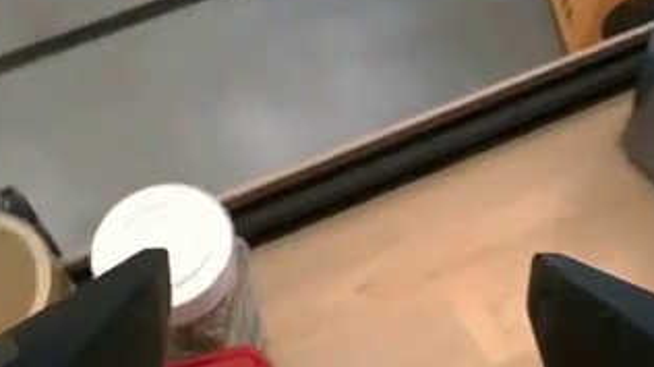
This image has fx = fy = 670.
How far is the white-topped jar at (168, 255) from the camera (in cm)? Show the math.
Actual size ≈ 5.6 cm
Edge pixels: (155, 185), (188, 354)
Apparent size = √((188 - 155)² + (354 - 185)²) = 172 px
Distance = focal length · actual size / apparent size = 670 · 5.6 / 172 = 21.8 cm
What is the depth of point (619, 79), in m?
0.361
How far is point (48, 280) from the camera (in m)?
0.201
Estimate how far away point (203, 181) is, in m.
1.403
